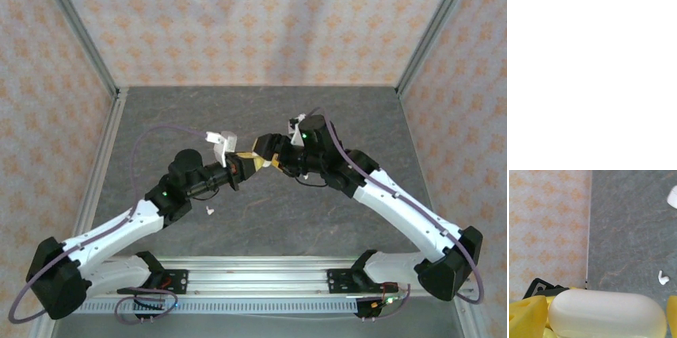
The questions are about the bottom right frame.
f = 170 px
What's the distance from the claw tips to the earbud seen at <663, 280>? ~0.319 m.
